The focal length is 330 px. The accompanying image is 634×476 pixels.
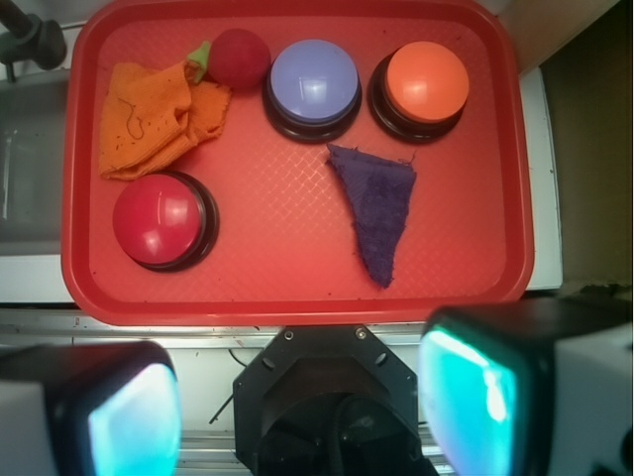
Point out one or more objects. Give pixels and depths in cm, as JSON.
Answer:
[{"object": "small dark purple knitted rag", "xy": [376, 205], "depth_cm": 29.6}, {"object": "orange button", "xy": [426, 88], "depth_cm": 27.9}, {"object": "folded orange cloth", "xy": [154, 118], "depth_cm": 28.9}, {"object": "purple button", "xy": [314, 86], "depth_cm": 28.3}, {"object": "red ball", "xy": [239, 59], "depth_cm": 28.7}, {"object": "red tray", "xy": [298, 288], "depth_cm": 30.5}]

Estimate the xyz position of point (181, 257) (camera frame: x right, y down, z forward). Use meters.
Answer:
(-0.103, 0.013, 0.281)

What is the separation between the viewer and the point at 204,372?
0.303 metres

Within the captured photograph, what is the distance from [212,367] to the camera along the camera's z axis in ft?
0.997

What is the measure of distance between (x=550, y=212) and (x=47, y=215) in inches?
20.00

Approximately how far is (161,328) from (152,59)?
0.267 meters

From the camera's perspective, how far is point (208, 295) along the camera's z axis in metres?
0.304

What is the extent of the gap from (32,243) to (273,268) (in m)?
0.251

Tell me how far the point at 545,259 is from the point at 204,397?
0.356 m

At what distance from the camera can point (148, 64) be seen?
318 mm

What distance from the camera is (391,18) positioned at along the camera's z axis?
321mm

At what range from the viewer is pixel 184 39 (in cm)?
32.1

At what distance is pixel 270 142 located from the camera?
0.313 metres

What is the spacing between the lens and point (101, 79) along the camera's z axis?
0.316 meters

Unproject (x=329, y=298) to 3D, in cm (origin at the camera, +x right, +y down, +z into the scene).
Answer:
(2.6, 5.2, 30.3)
